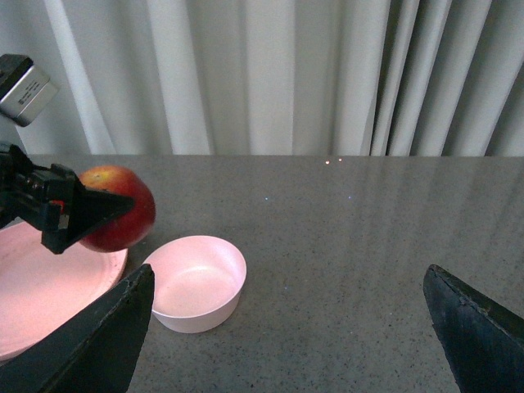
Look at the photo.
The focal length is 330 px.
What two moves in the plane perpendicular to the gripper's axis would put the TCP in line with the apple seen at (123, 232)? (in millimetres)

141 millimetres to the left; 112 millimetres down

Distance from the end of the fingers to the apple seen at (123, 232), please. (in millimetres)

approx. 252 millimetres

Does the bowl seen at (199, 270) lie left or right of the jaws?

left

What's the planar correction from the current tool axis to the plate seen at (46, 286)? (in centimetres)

27.9 centimetres to the left; 22.7 centimetres down

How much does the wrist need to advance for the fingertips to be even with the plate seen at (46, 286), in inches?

approx. 8.6 inches

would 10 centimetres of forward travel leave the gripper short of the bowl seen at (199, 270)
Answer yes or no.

yes

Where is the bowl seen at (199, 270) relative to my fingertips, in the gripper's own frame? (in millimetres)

92 millimetres to the left; 227 millimetres down; 251 millimetres forward

